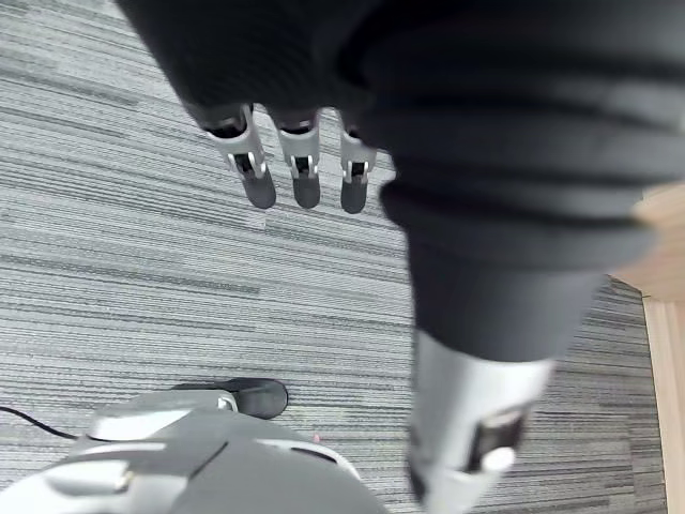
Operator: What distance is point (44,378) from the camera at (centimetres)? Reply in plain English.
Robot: Roughly 48.9 cm from the viewpoint.
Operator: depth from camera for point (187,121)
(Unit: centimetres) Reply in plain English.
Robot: Its depth is about 63.7 cm.
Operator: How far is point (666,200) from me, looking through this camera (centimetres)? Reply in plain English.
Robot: Somewhere near 57.4 cm.
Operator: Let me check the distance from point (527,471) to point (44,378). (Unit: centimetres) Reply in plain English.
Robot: Looks like 94.2 cm.
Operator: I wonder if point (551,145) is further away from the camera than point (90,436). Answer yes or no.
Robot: no
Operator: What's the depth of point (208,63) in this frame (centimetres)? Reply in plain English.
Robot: Approximately 6.3 cm.
